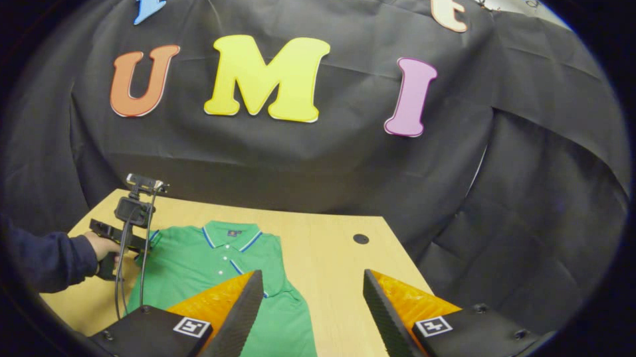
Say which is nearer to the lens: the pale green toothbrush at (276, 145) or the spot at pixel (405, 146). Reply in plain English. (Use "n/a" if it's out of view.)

n/a

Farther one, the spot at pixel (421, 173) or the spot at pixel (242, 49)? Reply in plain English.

Of the spot at pixel (421, 173) and the spot at pixel (242, 49), the more remote from the camera is the spot at pixel (421, 173).

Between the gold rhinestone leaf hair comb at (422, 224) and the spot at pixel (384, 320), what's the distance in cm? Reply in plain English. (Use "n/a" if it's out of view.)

n/a

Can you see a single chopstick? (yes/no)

No.

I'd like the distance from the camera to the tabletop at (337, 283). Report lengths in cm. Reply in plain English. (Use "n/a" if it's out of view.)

The distance between the camera and the tabletop at (337, 283) comes out to 46.3 centimeters.

